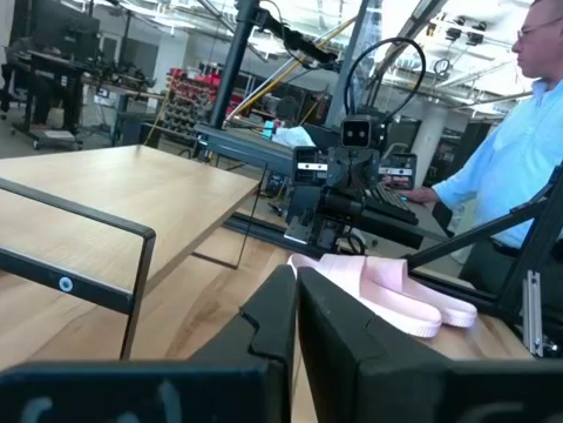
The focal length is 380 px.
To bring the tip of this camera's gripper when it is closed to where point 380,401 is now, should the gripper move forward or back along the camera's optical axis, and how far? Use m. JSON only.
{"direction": "back", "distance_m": 0.061}

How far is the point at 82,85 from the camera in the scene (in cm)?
323.9

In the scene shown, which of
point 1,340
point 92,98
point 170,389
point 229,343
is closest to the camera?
point 170,389

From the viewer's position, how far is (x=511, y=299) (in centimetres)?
64.1

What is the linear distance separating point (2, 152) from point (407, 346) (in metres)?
3.218

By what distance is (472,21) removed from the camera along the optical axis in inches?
134.83

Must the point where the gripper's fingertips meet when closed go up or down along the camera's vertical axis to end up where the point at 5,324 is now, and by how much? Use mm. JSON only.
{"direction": "down", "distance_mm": 70}

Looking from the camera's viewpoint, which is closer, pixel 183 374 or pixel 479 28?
pixel 183 374

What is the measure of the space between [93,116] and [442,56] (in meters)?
3.213

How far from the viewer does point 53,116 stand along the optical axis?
330.9 centimetres

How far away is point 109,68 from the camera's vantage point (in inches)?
133.95

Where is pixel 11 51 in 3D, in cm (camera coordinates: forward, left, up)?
(319.7, 238.4, 141.2)

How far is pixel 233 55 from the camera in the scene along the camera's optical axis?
894 millimetres

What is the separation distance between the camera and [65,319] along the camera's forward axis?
12.41 inches

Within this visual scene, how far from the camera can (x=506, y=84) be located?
3.559 meters

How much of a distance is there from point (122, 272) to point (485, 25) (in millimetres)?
4076

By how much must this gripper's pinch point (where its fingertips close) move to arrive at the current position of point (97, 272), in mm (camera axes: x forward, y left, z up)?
(93, 105, -13)

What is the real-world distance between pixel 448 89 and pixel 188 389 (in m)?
4.093

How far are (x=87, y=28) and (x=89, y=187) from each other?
3.622 metres

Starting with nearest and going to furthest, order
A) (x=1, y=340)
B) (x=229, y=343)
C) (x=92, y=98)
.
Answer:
(x=229, y=343) < (x=1, y=340) < (x=92, y=98)

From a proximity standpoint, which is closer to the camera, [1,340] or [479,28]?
[1,340]

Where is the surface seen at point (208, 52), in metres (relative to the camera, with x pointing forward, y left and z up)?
(3.367, 0.661, 1.421)

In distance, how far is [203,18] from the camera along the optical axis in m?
3.305

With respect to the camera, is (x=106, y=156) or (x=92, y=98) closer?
(x=106, y=156)

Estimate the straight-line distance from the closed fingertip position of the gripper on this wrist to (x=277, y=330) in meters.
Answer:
0.043

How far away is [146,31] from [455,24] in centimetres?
275.7

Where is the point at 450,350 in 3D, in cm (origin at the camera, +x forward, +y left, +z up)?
(47.9, -21.0, -17.3)
